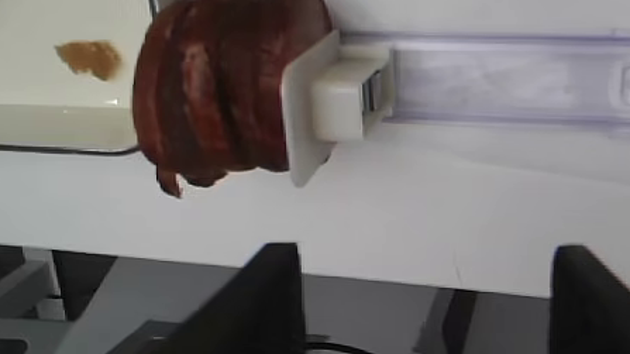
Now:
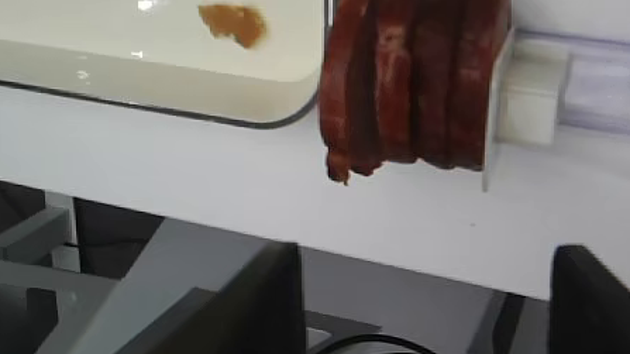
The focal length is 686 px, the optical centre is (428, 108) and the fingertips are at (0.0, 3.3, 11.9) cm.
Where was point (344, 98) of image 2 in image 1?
[155, 116]
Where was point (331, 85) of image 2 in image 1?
[143, 105]
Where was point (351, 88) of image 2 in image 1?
[164, 106]
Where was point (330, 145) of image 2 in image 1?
[155, 162]
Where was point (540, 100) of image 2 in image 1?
[342, 98]
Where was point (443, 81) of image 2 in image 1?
[248, 90]
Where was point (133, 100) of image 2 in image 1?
[1, 142]
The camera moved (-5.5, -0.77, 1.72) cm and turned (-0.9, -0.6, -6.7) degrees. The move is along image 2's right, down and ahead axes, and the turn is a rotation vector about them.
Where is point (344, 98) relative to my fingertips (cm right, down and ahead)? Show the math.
In image 1: (155, 116)
Lens distortion: small
Corrected for the turn = (155, 116) rotated by (0.9, 0.6, 6.7) degrees = (165, 74)
Parallax in x = 165 - 344 = -179 px
Pixels from centre = 165 - 428 = -263 px
Depth = (focal length * move right - pixels from centre * move ahead) / parallax = (686 * (-5.5) - (-263) * 1.72) / (-179) = (-3773 - (-452.36)) / (-179) = -3320.64 / (-179) = 18.6 cm
Right of the camera = (x - centre x) * depth / focal length = (344 - 428) * 18.6 / 686 = -2.3 cm
Down from the camera = (y - centre y) * depth / focal length = (98 - 108) * 18.6 / 686 = -0.3 cm
From the fingertips = (right, down, depth) - fingertips = (-2.3, -0.3, 18.6) - (0.0, 3.3, 11.9) = (-2.3, -3.6, 6.7) cm
Would closing now pinch that exact spot? no
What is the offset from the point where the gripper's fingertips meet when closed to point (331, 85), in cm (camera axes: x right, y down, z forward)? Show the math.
In image 1: (143, 105)
Lens distortion: small
Corrected for the turn = (143, 105) rotated by (0.9, 0.6, 6.7) degrees = (154, 62)
Parallax in x = 154 - 331 = -177 px
Pixels from centre = 154 - 428 = -274 px
Depth = (focal length * move right - pixels from centre * move ahead) / parallax = (686 * (-5.5) - (-274) * 1.72) / (-177) = (-3773 - (-471.28)) / (-177) = -3301.72 / (-177) = 18.7 cm
Right of the camera = (x - centre x) * depth / focal length = (331 - 428) * 18.7 / 686 = -2.6 cm
Down from the camera = (y - centre y) * depth / focal length = (85 - 108) * 18.7 / 686 = -0.6 cm
From the fingertips = (right, down, depth) - fingertips = (-2.6, -0.6, 18.7) - (0.0, 3.3, 11.9) = (-2.6, -3.9, 6.8) cm
Would closing now pinch that exact spot? no
